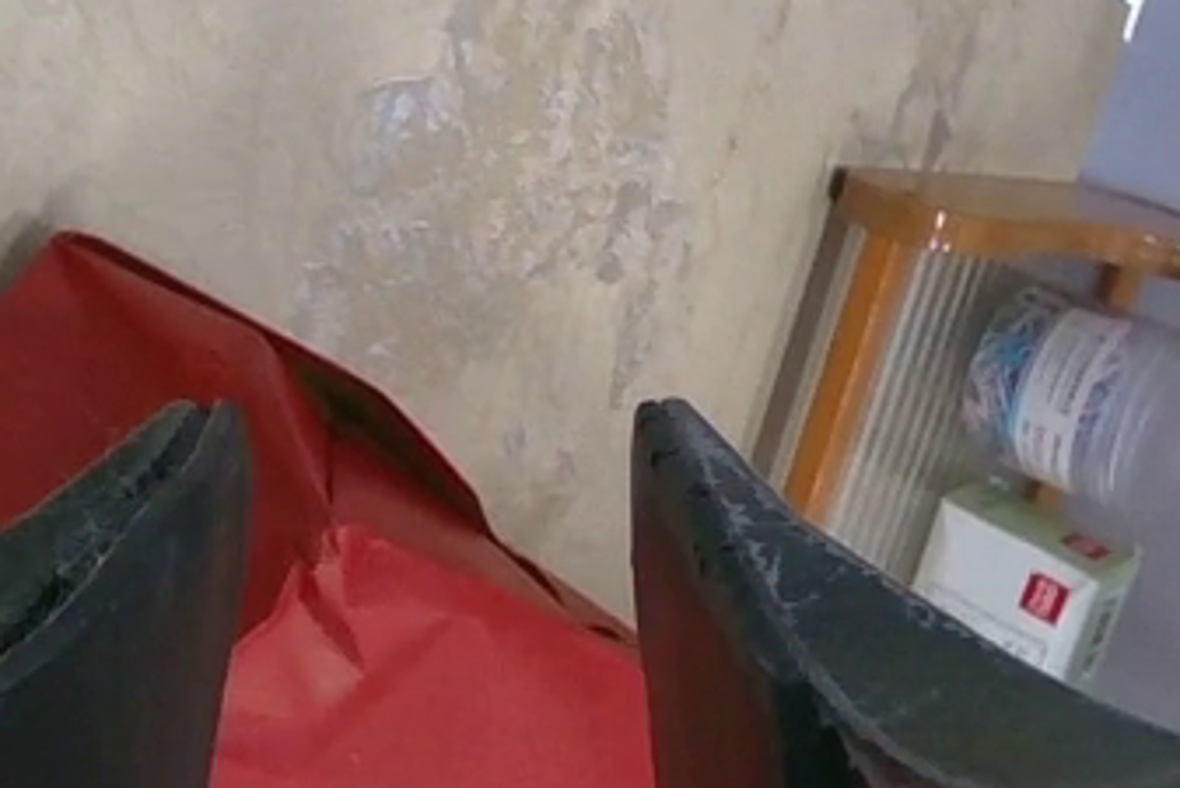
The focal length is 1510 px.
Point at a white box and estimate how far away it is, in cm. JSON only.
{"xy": [1020, 579], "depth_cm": 45.5}
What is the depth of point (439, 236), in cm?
30.4
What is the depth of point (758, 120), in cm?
37.1
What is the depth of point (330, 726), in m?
0.20
